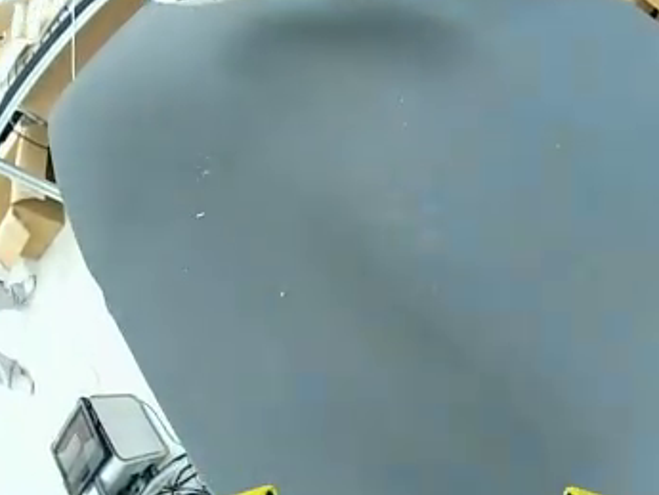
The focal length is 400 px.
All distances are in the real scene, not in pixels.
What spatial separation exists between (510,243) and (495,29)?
24.7cm

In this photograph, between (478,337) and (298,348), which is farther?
(298,348)

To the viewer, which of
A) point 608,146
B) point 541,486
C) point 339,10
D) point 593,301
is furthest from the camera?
point 339,10

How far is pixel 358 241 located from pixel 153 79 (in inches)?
15.87

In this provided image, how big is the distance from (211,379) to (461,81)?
13.70 inches

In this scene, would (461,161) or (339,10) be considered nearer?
(461,161)

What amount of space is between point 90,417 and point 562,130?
116.6 cm

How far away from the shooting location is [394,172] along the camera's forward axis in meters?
0.329

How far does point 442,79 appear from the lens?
13.73 inches

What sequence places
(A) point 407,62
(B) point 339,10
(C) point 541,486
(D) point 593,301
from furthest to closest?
1. (B) point 339,10
2. (A) point 407,62
3. (D) point 593,301
4. (C) point 541,486

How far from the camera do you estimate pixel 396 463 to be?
257 mm

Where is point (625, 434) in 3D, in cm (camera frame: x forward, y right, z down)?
(21.0, 21.5, 13.0)

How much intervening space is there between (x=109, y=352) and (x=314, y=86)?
123.4 centimetres

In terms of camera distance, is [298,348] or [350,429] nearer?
[350,429]

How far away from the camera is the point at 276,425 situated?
295 mm

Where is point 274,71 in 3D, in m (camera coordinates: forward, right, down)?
(0.414, -0.068, -0.196)

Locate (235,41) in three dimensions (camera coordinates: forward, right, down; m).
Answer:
(0.459, -0.130, -0.267)

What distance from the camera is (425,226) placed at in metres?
0.307

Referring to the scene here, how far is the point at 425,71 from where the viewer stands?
35.7cm

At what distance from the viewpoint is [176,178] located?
0.406 meters

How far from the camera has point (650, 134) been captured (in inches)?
10.83

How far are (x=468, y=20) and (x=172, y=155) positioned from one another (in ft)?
1.133

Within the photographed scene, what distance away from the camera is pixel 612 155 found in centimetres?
28.0
